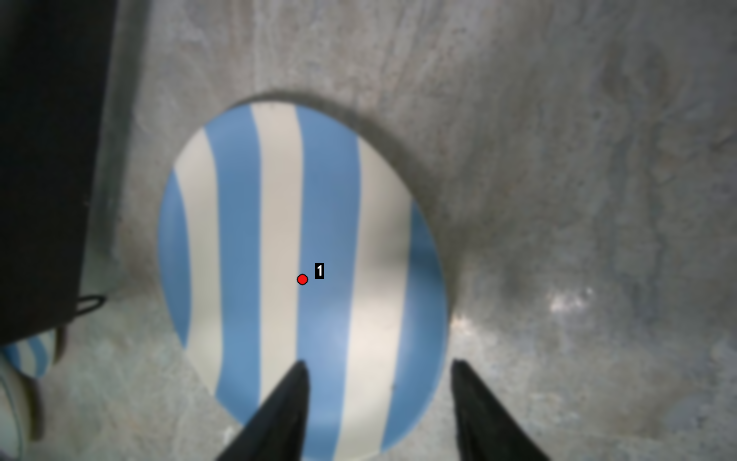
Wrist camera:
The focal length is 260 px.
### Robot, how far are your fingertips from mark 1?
approximately 2.9 in

